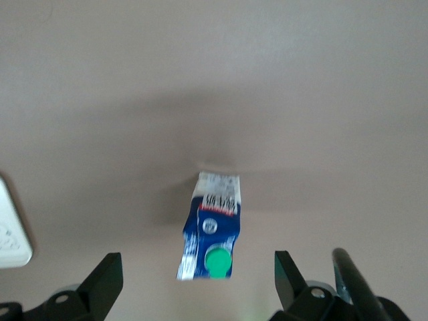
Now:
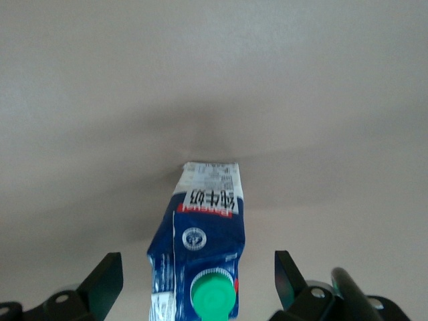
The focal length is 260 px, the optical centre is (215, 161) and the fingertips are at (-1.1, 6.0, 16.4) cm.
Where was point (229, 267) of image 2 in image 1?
[229, 245]
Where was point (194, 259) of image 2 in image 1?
[209, 238]
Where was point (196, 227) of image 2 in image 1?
[212, 218]
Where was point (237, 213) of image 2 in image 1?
[236, 214]
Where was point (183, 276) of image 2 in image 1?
[202, 248]
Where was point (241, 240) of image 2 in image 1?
[237, 229]
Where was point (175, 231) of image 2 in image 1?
[199, 219]
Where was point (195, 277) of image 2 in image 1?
[209, 249]
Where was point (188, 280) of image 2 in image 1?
[204, 250]
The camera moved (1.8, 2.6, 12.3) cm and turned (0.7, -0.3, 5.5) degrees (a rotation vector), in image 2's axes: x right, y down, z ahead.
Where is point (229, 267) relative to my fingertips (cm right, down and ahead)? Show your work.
In image 1: (229, 245)
Lens distortion: small
Without the rotation = (229, 245) rotated by (-0.7, 0.3, -5.5) degrees = (239, 247)
Parallax in y = 247 − 267 = -20 px
Pixels from centre = 247 − 161 = 86 px
Depth = (focal length × move down − pixels from centre × move ahead) ÷ parallax = (260 × 2.6 − 86 × 12.3) ÷ (-20) = (676 − 1057.8) ÷ (-20) = -381.8 ÷ (-20) = 19.1 cm
Right of the camera = (x − centre x) × depth ÷ focal length = (229 − 215) × 19.1 ÷ 260 = 1.0 cm
Down from the camera = (y − centre y) × depth ÷ focal length = (267 − 161) × 19.1 ÷ 260 = 7.8 cm
From the fingertips = (right, down, depth) − fingertips = (1.0, 7.8, 19.1) − (-1.1, 6.0, 16.4) = (2.1, 1.8, 2.7) cm
Is that point where the fingertips would close? no
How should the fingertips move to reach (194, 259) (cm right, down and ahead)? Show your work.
In image 1: (209, 238)
Lens distortion: small
Without the rotation = (209, 238) rotated by (-0.7, 0.3, -5.5) degrees = (218, 242)
Parallax in x = 218 − 194 = 24 px
Pixels from centre = 218 − 215 = 3 px
Depth = (focal length × move right − pixels from centre × move ahead) ÷ parallax = (260 × 1.8 − 3 × 12.3) ÷ 24 = (468 − 36.9) ÷ 24 = 431.1 ÷ 24 = 18.0 cm
Right of the camera = (x − centre x) × depth ÷ focal length = (194 − 215) × 18.0 ÷ 260 = -1.5 cm
Down from the camera = (y − centre y) × depth ÷ focal length = (259 − 161) × 18.0 ÷ 260 = 6.8 cm
From the fingertips = (right, down, depth) − fingertips = (-1.5, 6.8, 18.0) − (-1.1, 6.0, 16.4) = (-0.4, 0.8, 1.6) cm
Is that point where the fingertips would close? no
